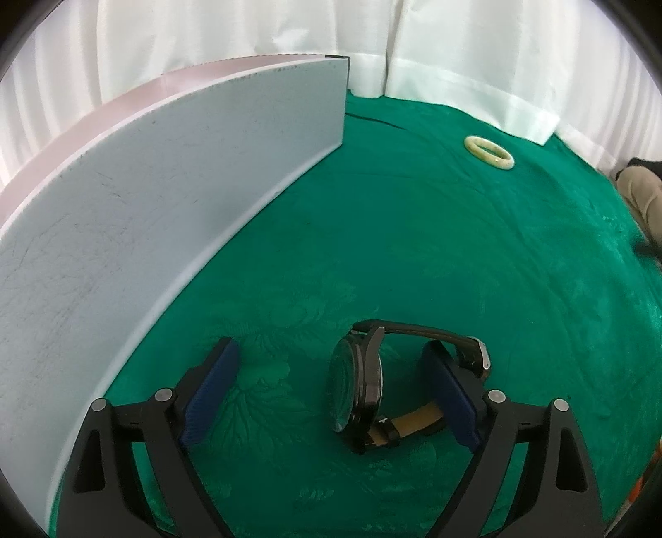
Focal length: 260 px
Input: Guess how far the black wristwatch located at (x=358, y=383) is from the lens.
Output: 0.074m
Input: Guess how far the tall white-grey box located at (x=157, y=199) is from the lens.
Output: 0.091m
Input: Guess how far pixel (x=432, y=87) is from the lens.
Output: 0.373m
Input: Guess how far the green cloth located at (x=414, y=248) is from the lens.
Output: 0.150m
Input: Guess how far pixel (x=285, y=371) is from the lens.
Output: 0.103m
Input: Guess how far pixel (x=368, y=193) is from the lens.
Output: 0.184m
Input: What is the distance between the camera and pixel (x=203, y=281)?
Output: 0.129m
